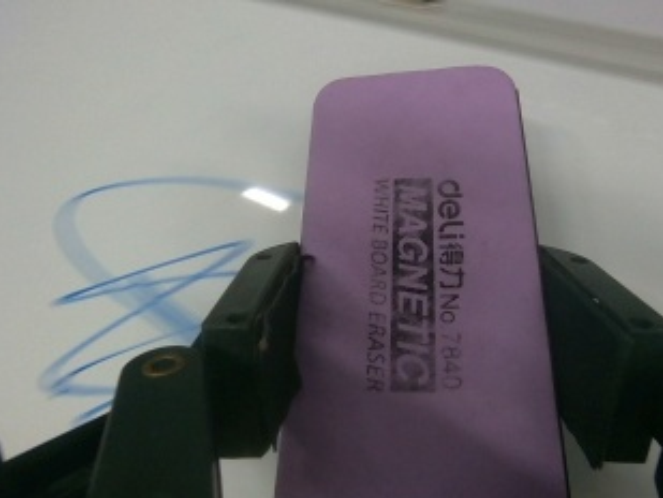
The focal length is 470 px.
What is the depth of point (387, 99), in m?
0.099
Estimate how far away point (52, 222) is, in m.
0.153
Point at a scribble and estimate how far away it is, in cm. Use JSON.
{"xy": [142, 290], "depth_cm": 13.8}
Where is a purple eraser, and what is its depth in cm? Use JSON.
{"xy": [421, 434], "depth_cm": 7.7}
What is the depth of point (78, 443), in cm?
6.2
